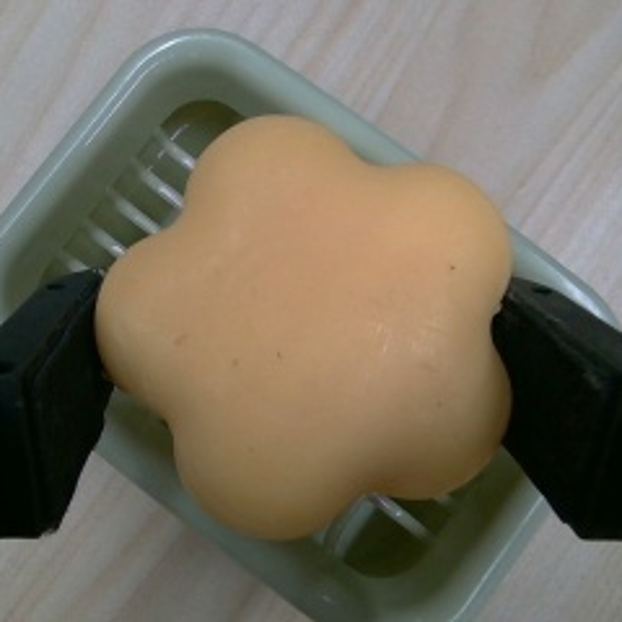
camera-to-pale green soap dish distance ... 5 in.
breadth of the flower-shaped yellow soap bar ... 2 in.
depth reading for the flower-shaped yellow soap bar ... 3 in.
